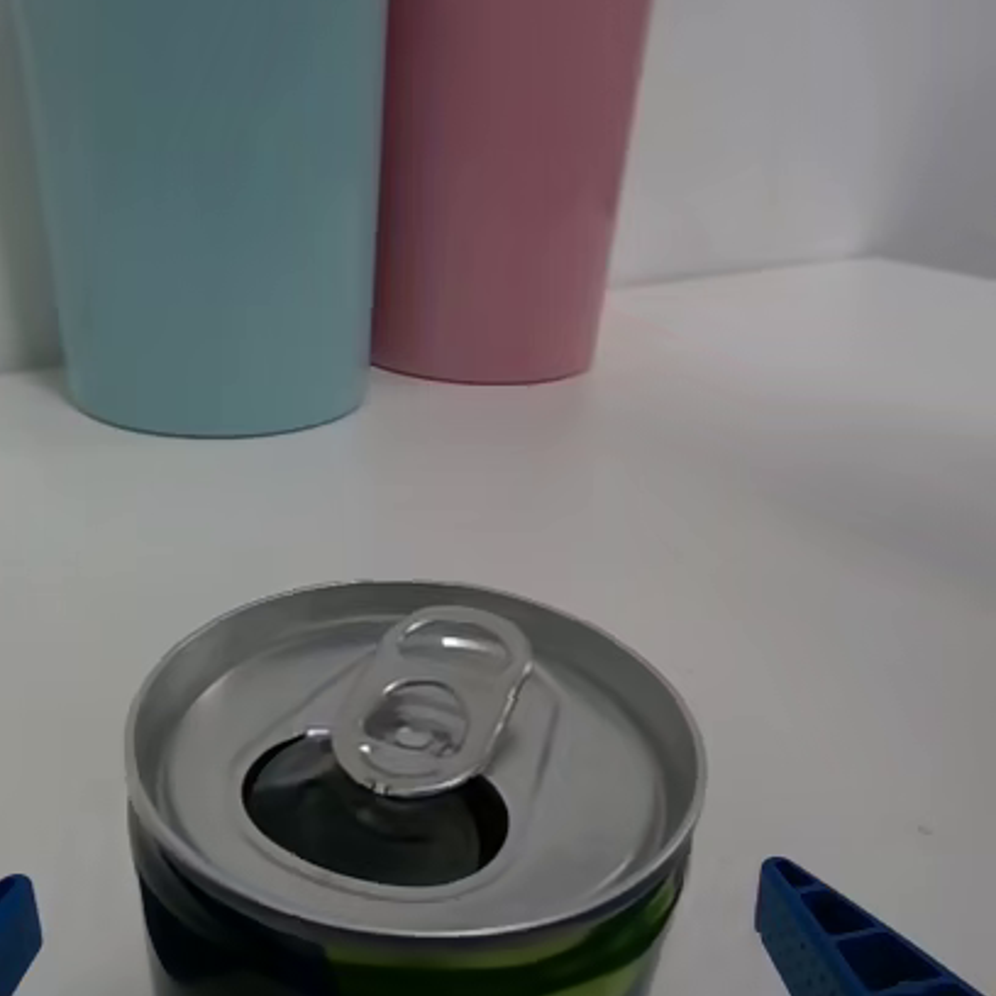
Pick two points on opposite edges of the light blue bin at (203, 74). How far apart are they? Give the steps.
Actual size ≈ 14.3 cm
Edge pixels: (37, 136), (379, 136)
Size in pixels = 379 − 37 = 342 px
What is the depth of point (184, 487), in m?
0.390
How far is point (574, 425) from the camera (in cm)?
47.6
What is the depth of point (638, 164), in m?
0.701
